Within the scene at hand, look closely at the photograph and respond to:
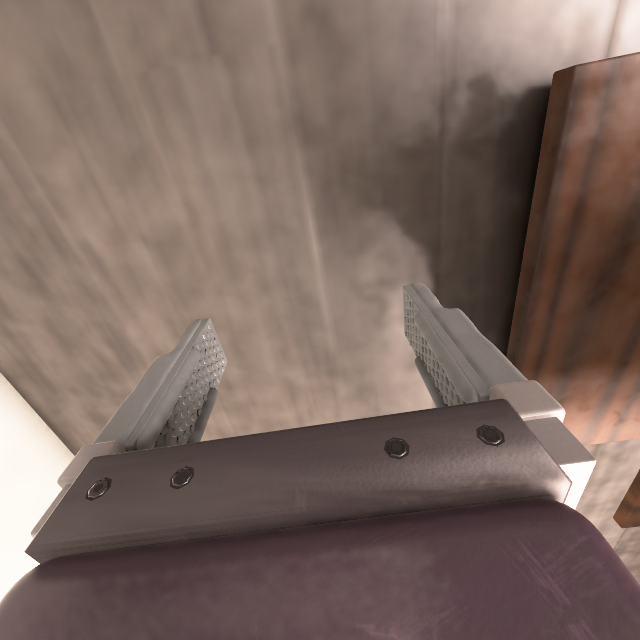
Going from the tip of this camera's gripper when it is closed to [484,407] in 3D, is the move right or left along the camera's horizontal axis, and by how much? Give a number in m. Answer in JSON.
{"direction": "right", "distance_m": 0.040}

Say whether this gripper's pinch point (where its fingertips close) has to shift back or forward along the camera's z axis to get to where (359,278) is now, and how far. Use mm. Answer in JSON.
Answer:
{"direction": "forward", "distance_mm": 202}

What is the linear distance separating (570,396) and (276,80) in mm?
511

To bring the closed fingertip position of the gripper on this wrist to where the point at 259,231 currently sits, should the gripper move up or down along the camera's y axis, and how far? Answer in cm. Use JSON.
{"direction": "up", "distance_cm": 9.9}

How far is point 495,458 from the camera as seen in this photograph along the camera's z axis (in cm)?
5.3

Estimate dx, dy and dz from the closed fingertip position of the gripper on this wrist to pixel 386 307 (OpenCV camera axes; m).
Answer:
(0.088, -0.018, 0.222)

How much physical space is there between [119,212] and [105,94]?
0.101 metres

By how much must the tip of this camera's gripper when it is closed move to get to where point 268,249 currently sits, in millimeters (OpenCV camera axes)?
(-52, -82, 182)

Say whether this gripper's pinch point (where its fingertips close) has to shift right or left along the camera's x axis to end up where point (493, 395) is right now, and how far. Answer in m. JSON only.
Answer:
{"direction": "right", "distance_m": 0.050}

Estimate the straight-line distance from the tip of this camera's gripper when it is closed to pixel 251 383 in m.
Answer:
0.304

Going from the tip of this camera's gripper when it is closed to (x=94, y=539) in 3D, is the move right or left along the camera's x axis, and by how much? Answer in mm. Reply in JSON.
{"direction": "left", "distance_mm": 34}

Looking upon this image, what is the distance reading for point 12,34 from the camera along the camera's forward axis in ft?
0.800

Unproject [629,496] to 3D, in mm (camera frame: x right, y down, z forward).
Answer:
(309, 176, 300)

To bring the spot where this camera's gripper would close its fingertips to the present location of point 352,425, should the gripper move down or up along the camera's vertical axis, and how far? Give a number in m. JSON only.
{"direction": "down", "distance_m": 0.020}

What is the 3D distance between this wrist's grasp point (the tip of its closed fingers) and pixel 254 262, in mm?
213

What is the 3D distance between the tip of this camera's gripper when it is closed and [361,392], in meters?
0.315

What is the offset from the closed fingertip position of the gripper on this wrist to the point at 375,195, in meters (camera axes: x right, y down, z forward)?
(0.063, -0.132, 0.158)

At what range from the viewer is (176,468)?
0.063 m

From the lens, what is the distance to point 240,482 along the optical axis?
5.7 centimetres

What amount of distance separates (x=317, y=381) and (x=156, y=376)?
33.2 centimetres
